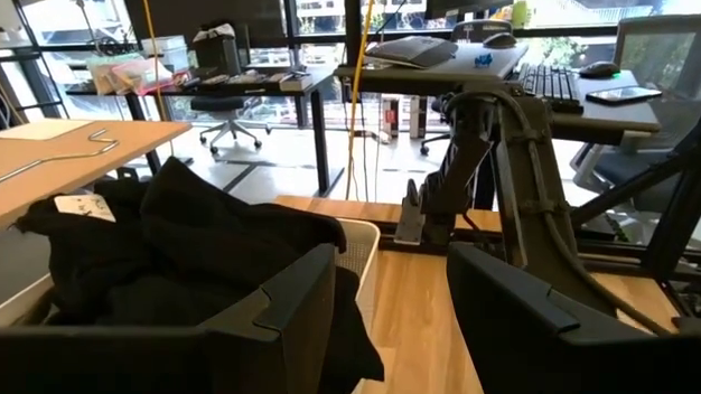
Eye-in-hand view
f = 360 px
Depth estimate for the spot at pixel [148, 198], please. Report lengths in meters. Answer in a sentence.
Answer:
It's 0.27 m away.
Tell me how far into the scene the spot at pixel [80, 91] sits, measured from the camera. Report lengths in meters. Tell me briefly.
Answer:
2.19 m or so.
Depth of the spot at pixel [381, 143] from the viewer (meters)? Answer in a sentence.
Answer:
It's about 3.44 m away.
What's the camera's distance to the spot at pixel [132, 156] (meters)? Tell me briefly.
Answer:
Depth: 1.17 m.
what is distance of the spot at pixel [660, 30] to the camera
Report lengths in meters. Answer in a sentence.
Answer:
I'd estimate 1.72 m.
